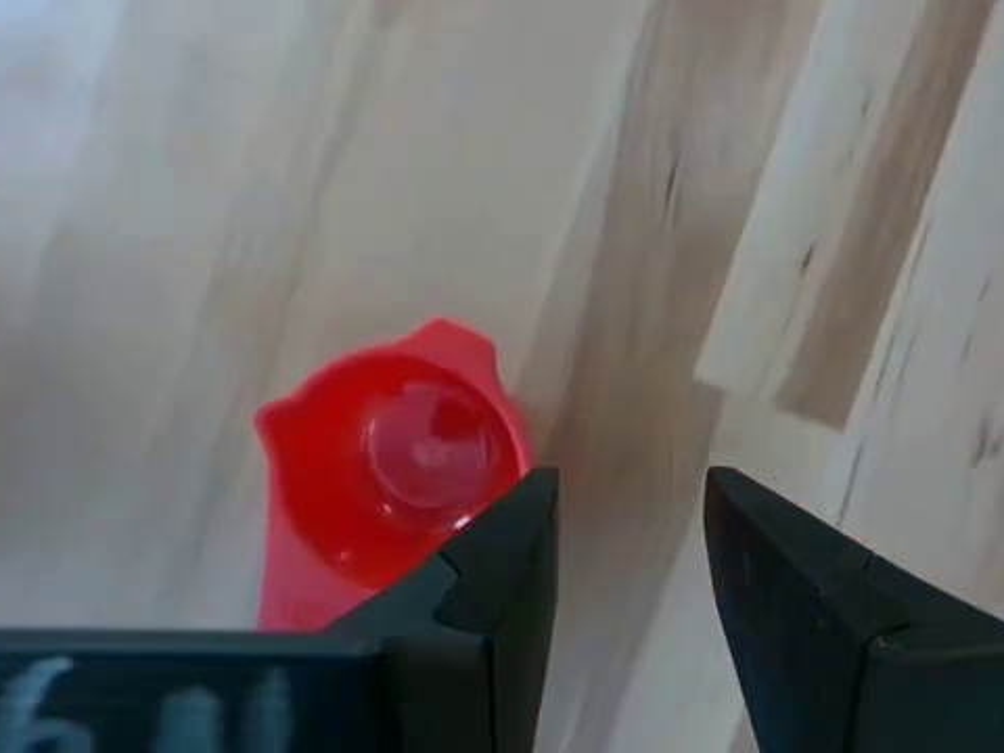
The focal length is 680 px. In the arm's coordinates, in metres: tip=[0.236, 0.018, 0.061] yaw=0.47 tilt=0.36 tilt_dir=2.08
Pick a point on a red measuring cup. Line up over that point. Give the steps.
Red measuring cup: at (388, 471)
Where the gripper would land: (622, 456)
Offset right in the picture ≈ -0.064 m
Offset up in the picture ≈ -0.004 m
Picture right, in the arm's axes = (cos(yaw), sin(yaw)) = (cos(0.47), sin(0.47)) = (0.892, 0.453)
Picture up, in the arm's axes = (-sin(yaw), cos(yaw)) = (-0.453, 0.892)
Move = offset right × picture right + offset up × picture up = -0.064 × (0.892, 0.453) + (-0.004) × (-0.453, 0.892) = (-0.055, -0.033) m
Goal = tip + move = (0.236, 0.018) + (-0.055, -0.033) = (0.181, -0.015) m
Length of the move = √((-0.055)² + (-0.033)²) = 0.064 m
Lined up before the move (within 0.02 m)? 0.064 ≥ 0.02, so no
